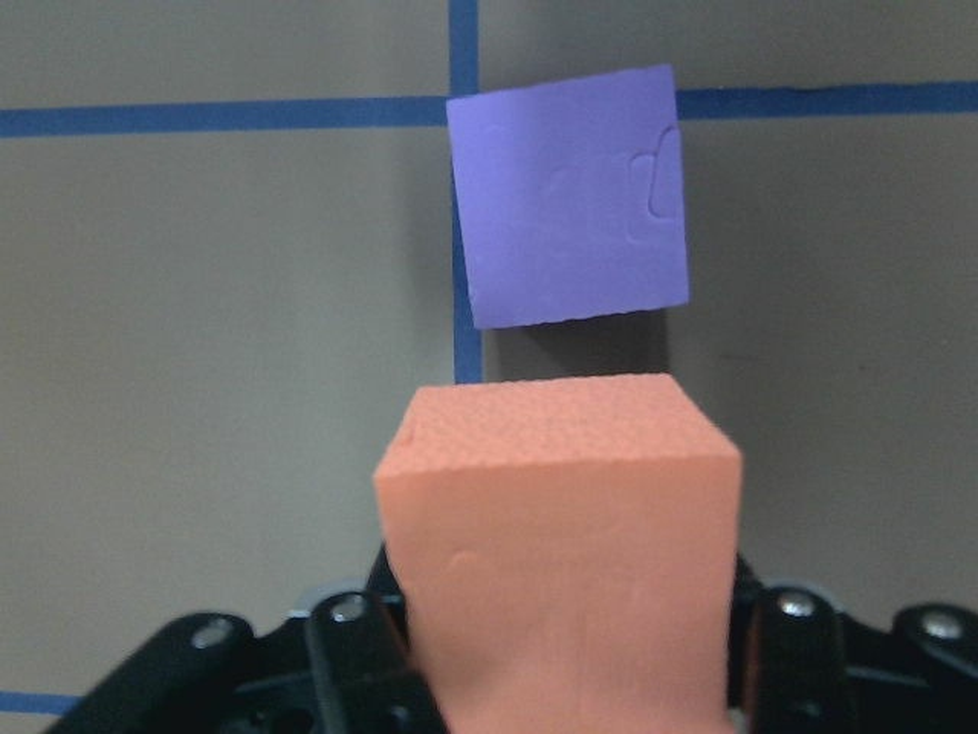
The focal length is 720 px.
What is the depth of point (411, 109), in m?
0.24
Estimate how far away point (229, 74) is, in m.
0.24
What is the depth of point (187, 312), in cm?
26.2
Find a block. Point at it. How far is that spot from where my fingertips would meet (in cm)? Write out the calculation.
Where the fingertips would meet: pixel (552, 538), depth: about 15.9 cm
Block: pixel (558, 513), depth: about 11.3 cm
Forward = object depth - fingertip depth = 11.3 - 15.9 = -4.6 cm
Right of the fingertips: about -0.2 cm
Down from the fingertips: about -1.5 cm
Straight-line distance = sqrt(forward^2 + right^2 + down^2) = sqrt((-4.6)^2 + (-0.2)^2 + (-1.5)^2) = 4.8 cm
